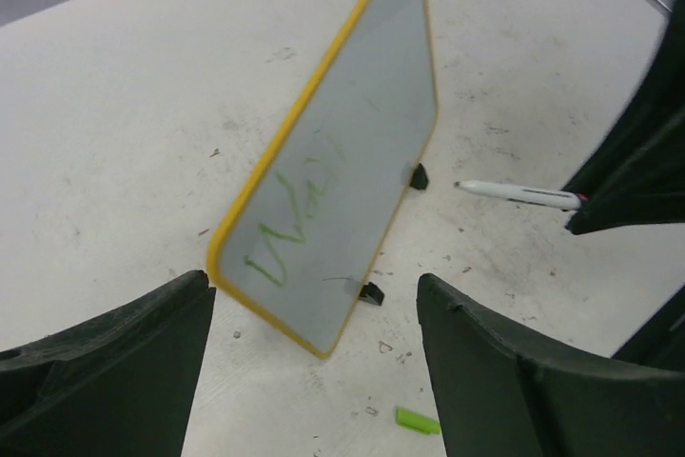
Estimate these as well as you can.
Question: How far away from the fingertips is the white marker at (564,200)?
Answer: Distance is 170 millimetres.

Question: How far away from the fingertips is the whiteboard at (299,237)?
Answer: Distance is 133 millimetres.

